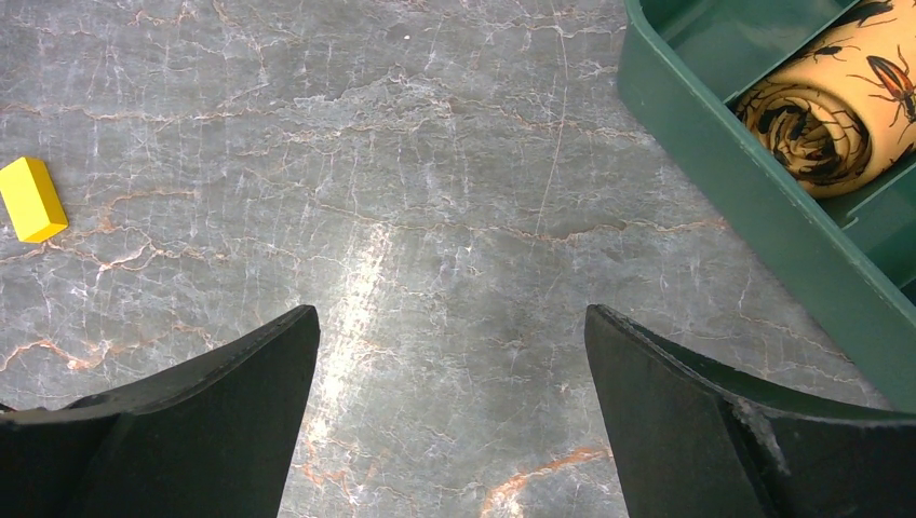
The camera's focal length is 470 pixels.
- does the yellow block fall within 420 millimetres of gripper tips
- Yes.
- What forward distance along the tool axis separates the fingertips from the small roll in mm?
- 66 millimetres.
- How far forward until the jaws are level with the green tray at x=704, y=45 in mm?
- 156 millimetres.
